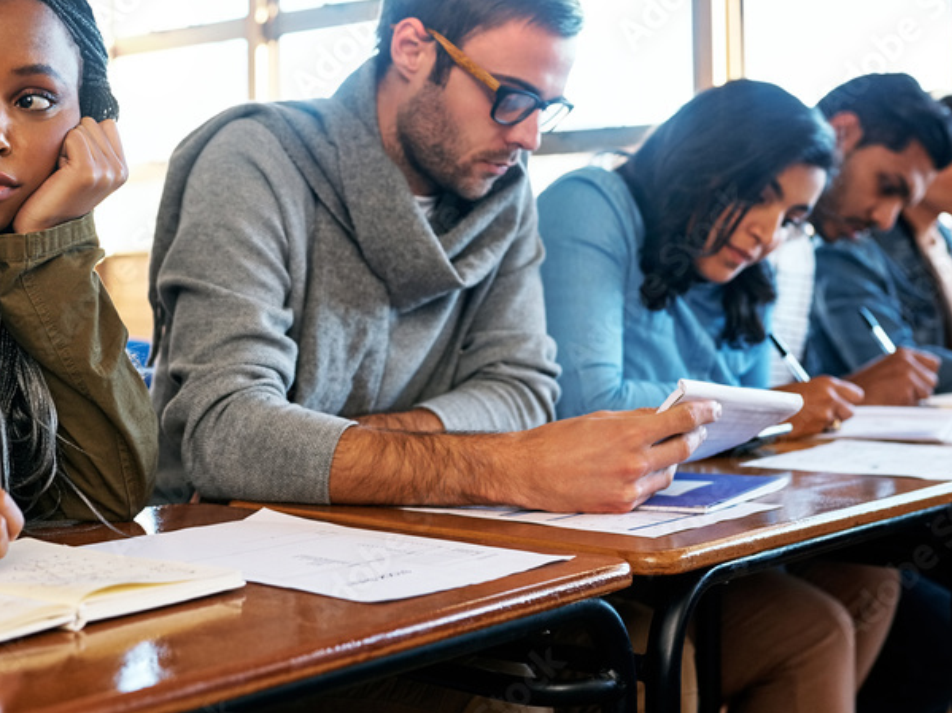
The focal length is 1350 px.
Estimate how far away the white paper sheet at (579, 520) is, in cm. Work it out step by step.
Endpoints: (411, 511), (773, 504)
Actual span ≈ 34.0 cm
Span in the image = √((773 − 411)² + (511 − 504)²) = 362 px
Distance from the camera = focal length × actual span / span in the image = 1350 × 34.0 / 362 = 126.8 cm
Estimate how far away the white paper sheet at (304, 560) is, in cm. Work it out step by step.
Endpoints: (95, 545), (568, 557)
Actual span ≈ 36.7 cm
Span in the image = √((568 − 95)² + (557 − 545)²) = 473 px
Distance from the camera = focal length × actual span / span in the image = 1350 × 36.7 / 473 = 104.7 cm
